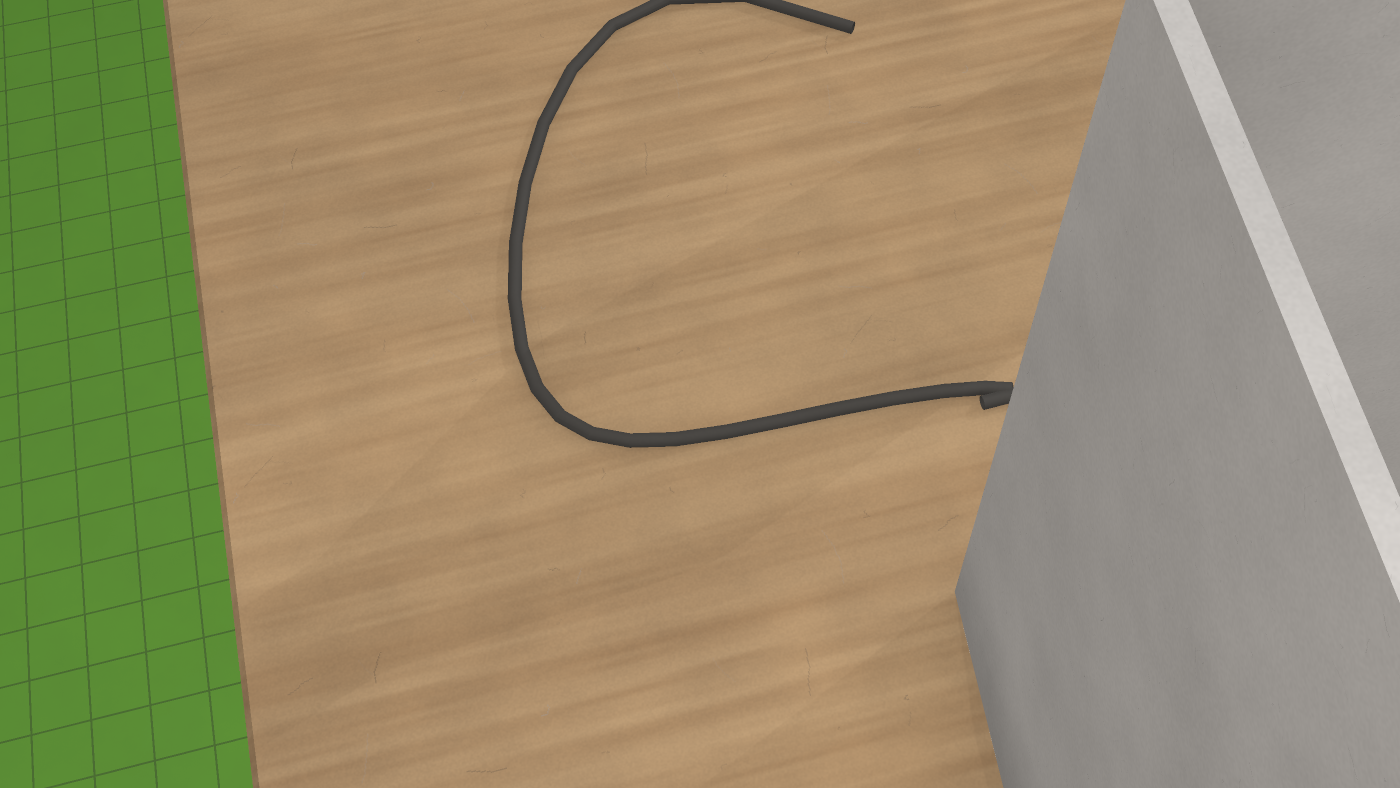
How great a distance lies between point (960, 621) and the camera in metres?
0.403

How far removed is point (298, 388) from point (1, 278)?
989 millimetres

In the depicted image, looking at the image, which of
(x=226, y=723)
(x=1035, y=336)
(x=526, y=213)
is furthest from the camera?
(x=226, y=723)

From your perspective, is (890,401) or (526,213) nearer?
(890,401)

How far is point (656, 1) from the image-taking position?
1.687 ft

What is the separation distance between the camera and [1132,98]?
22.8 cm

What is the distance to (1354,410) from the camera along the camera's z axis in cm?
18.0

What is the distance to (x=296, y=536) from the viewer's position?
0.420 metres

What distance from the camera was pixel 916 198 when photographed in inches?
18.67

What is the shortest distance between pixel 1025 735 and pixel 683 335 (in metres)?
0.159

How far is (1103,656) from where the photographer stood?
0.920ft

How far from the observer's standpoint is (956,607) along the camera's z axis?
40.5 cm

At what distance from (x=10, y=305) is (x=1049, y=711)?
3.848 ft

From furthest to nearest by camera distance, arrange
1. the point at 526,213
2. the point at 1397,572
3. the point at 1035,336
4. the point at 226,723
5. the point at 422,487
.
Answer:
the point at 226,723 > the point at 526,213 > the point at 422,487 > the point at 1035,336 > the point at 1397,572

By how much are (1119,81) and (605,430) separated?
0.224 metres

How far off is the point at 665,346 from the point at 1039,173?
131mm

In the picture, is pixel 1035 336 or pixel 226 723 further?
pixel 226 723

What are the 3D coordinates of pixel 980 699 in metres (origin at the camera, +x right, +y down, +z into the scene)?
(0.071, 0.077, 0.392)

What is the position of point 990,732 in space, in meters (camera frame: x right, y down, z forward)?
(0.073, 0.085, 0.386)

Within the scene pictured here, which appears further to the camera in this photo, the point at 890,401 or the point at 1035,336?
the point at 890,401

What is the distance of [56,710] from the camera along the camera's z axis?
1.108 m

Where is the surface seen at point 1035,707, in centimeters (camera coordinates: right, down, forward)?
(7.3, 6.8, 33.6)

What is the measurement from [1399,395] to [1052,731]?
10.6 cm
